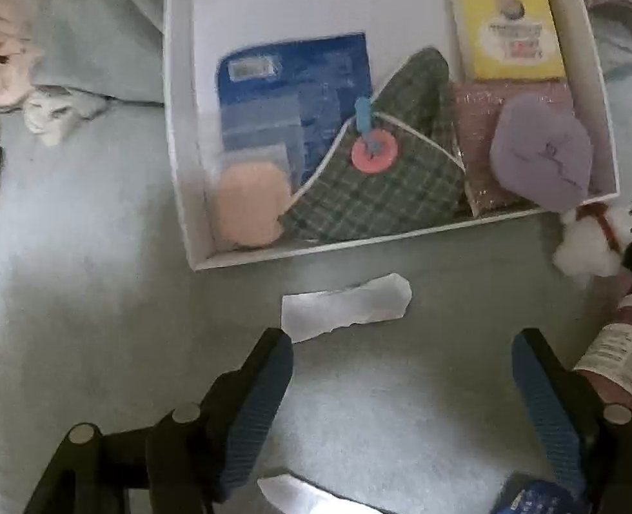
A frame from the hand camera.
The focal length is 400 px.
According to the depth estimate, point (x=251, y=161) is 9 inches from the camera.
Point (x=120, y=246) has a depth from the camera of 10 inches.
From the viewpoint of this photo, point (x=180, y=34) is 8 inches away.
